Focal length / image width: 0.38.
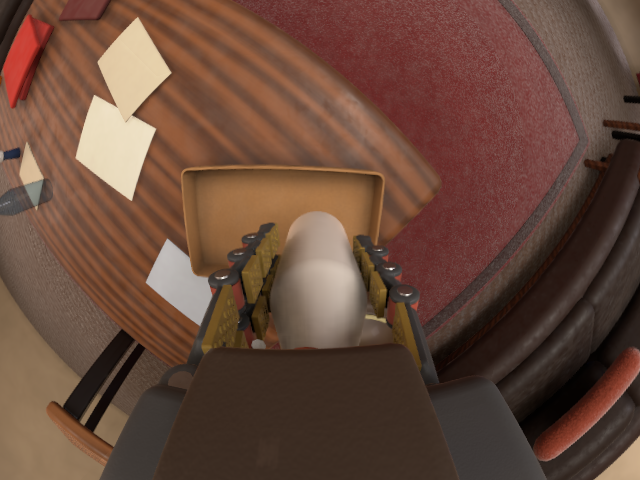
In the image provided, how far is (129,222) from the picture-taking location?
385 millimetres

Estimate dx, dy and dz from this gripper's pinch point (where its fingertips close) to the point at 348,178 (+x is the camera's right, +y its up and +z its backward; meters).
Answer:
(0.046, 0.109, -0.197)

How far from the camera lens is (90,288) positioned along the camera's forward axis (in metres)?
0.444

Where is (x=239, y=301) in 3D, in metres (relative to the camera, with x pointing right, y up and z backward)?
(-0.037, -0.028, -0.104)

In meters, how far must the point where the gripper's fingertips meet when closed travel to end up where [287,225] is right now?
0.231

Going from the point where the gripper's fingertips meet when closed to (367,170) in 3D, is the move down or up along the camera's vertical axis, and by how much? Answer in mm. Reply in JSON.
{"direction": "up", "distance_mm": 115}

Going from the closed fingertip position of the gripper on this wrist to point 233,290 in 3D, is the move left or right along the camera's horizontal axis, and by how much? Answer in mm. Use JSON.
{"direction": "left", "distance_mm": 36}

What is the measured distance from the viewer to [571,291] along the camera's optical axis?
557 mm

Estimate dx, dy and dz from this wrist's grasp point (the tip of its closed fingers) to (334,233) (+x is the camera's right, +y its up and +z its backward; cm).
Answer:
(1.3, 1.8, -1.6)

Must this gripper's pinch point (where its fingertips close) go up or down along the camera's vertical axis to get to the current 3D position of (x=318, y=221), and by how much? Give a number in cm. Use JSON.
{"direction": "up", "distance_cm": 2.9}

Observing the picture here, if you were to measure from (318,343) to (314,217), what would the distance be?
0.138m

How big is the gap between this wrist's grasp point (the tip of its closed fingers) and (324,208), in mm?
223

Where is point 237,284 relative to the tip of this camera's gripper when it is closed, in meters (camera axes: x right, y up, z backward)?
(-0.035, -0.006, 0.066)

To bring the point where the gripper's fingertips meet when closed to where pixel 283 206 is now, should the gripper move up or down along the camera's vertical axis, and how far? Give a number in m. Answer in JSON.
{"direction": "up", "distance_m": 0.067}

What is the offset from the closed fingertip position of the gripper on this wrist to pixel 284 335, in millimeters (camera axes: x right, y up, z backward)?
(-14, -31, 63)

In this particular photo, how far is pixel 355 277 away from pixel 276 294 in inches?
1.76

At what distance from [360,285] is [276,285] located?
0.155ft

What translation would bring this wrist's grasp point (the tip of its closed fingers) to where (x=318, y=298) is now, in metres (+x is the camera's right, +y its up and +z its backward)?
(0.002, -0.014, 0.057)

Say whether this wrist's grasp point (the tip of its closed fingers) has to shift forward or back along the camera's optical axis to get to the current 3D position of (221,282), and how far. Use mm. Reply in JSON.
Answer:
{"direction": "back", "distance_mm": 71}

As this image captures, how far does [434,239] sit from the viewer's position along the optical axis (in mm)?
854
